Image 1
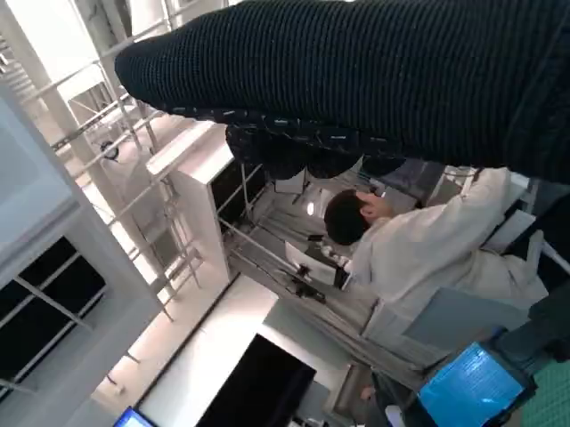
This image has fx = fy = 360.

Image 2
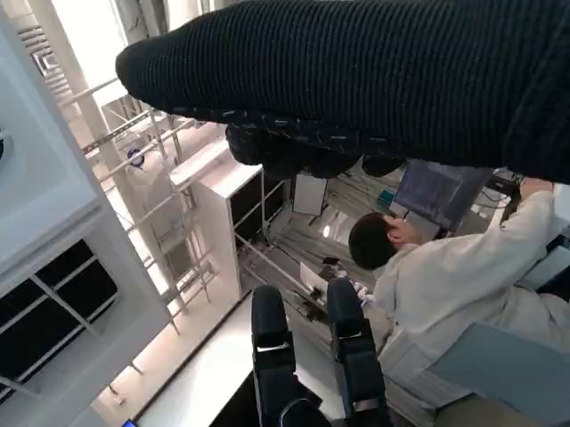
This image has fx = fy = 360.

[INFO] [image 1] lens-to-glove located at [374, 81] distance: 3 inches
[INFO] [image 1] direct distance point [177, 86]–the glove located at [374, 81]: 2 inches
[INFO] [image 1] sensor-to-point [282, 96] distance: 3 inches
